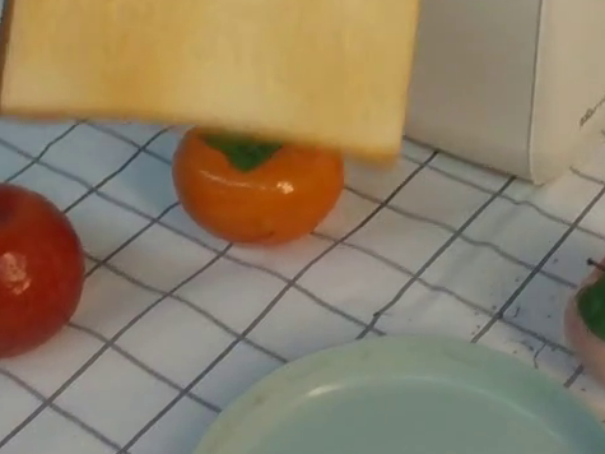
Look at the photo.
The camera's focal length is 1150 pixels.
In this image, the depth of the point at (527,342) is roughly 54.4 centimetres.
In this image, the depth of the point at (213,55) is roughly 32.7 centimetres.
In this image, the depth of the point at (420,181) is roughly 63.7 centimetres.
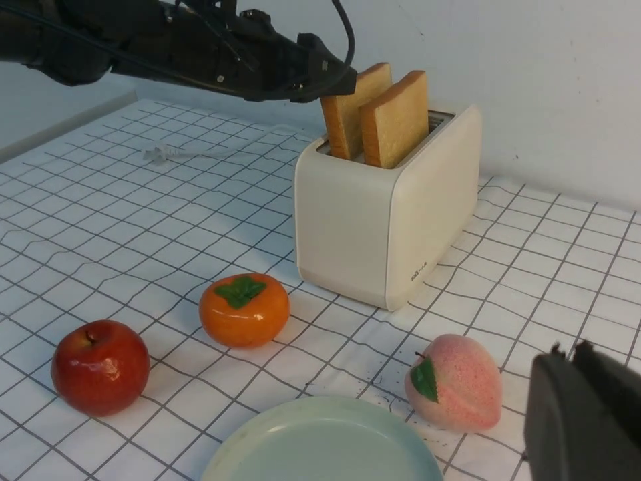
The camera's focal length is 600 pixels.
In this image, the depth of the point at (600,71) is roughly 71.8 centimetres.
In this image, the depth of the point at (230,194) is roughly 86.4 centimetres.
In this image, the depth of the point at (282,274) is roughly 69.9 centimetres.
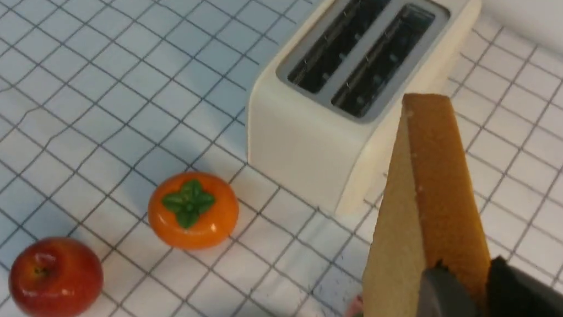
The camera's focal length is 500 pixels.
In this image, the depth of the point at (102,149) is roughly 56.4 centimetres.
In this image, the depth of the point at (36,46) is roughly 63.6 centimetres.
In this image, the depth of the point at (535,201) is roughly 54.3 centimetres.
